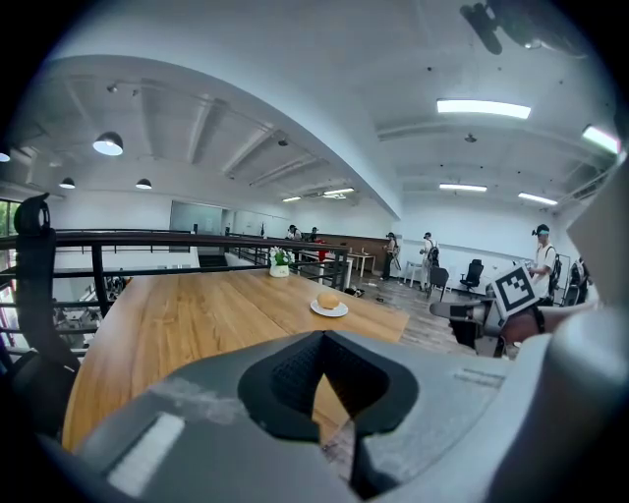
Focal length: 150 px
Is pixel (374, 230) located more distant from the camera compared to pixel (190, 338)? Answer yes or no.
Yes
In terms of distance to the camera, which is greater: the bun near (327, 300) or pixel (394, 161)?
pixel (394, 161)
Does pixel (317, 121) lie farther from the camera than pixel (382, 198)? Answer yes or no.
No
